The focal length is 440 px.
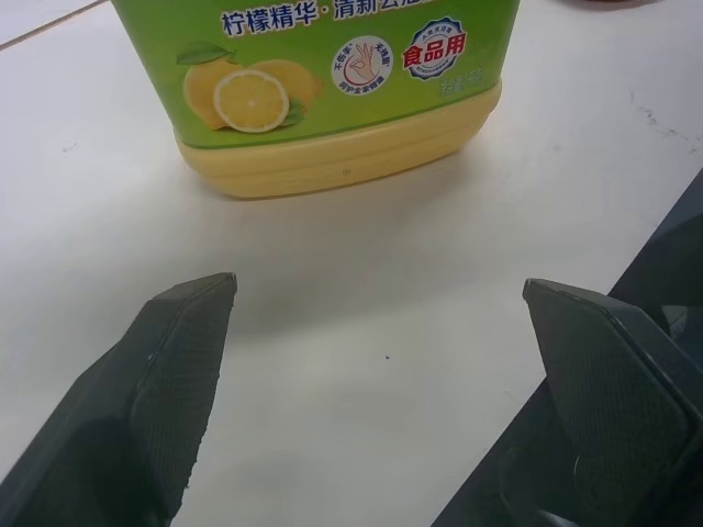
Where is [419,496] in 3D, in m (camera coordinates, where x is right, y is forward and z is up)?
(0.021, 0.136, -0.073)

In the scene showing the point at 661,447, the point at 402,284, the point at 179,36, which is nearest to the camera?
the point at 661,447

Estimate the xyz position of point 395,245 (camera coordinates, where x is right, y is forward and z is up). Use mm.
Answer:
(19, 187, 9)

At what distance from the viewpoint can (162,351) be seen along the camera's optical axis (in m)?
0.063

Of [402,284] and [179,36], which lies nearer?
[179,36]

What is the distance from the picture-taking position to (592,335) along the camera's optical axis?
74 mm

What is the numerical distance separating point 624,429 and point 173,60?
5.88 inches

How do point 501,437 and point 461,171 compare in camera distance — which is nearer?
point 501,437

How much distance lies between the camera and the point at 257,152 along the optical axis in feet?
0.549

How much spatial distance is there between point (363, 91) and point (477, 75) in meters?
0.044

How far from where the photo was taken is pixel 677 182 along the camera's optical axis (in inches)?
7.77

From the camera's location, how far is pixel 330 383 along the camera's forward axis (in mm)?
153

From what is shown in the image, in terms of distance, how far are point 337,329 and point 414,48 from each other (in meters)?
0.104

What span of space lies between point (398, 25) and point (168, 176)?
0.128 meters

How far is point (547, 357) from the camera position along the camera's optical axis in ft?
0.294

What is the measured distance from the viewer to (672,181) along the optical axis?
19.8 centimetres

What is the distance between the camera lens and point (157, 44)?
5.10 inches

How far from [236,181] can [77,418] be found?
0.448 feet

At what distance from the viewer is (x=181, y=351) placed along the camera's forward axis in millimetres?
69

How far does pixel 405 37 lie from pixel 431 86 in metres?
0.023

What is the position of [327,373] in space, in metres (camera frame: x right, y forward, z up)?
(-0.009, 0.156, -0.039)

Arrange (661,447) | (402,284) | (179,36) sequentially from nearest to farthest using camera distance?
(661,447), (179,36), (402,284)

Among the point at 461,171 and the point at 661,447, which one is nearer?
the point at 661,447
